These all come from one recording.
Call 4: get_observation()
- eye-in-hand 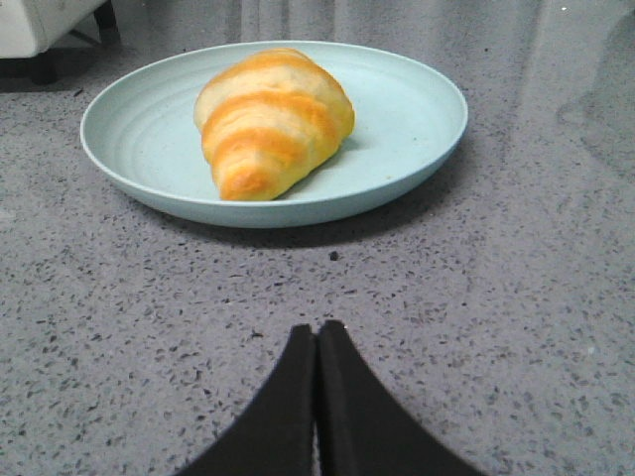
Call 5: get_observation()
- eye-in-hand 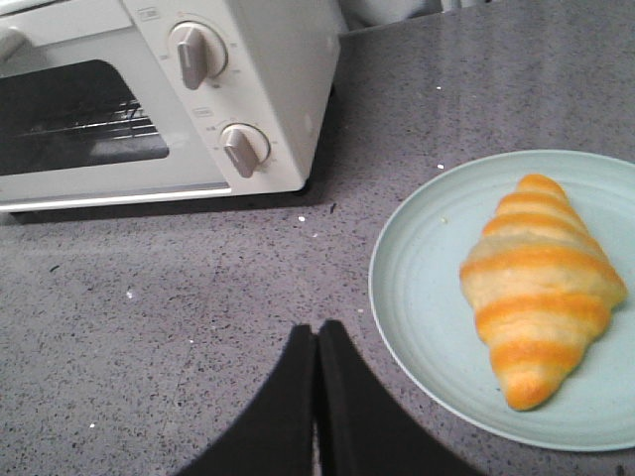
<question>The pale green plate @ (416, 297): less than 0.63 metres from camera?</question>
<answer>yes</answer>
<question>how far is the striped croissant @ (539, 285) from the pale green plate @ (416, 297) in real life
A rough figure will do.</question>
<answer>Close to 0.08 metres.</answer>
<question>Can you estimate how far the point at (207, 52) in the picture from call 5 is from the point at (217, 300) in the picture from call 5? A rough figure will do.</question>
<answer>roughly 0.18 metres</answer>
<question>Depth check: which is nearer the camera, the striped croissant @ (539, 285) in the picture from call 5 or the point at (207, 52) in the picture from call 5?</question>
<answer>The closer one is the striped croissant @ (539, 285) in the picture from call 5.</answer>
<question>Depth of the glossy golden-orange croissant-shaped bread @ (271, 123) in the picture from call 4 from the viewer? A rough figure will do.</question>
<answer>Maybe 0.22 metres.</answer>
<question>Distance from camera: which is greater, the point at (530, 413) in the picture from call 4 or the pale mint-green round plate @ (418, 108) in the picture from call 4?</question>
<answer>Farther: the pale mint-green round plate @ (418, 108) in the picture from call 4</answer>
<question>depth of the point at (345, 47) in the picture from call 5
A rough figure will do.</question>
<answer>I'd say 0.58 metres.</answer>
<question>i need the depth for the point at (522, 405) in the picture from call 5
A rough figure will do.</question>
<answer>It's 0.25 metres away.</answer>
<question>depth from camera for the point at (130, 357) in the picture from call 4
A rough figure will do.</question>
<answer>Around 0.17 metres.</answer>
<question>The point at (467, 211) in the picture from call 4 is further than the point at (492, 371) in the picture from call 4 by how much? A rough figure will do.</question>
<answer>The point at (467, 211) in the picture from call 4 is farther by 0.07 metres.</answer>
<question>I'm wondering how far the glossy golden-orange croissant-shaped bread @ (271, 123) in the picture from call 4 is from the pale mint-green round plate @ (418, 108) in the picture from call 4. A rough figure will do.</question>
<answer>~0.11 metres</answer>
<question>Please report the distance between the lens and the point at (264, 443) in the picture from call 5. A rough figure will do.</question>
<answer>Roughly 0.07 metres.</answer>
